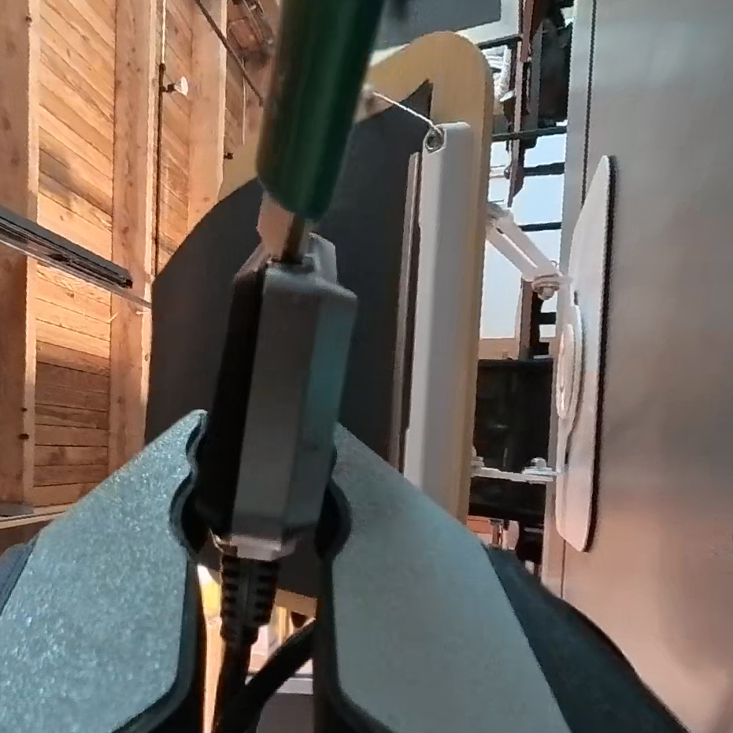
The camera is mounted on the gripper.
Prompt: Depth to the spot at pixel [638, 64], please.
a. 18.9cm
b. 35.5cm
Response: b. 35.5cm

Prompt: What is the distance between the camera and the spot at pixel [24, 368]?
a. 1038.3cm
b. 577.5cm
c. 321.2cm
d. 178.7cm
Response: c. 321.2cm

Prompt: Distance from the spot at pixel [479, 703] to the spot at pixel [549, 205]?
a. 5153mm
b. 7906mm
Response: a. 5153mm

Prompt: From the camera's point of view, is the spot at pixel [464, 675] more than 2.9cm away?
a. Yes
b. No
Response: a. Yes

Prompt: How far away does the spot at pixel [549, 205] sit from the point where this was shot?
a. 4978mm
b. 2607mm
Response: a. 4978mm

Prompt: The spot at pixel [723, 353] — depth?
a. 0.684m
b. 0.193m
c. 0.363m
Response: b. 0.193m

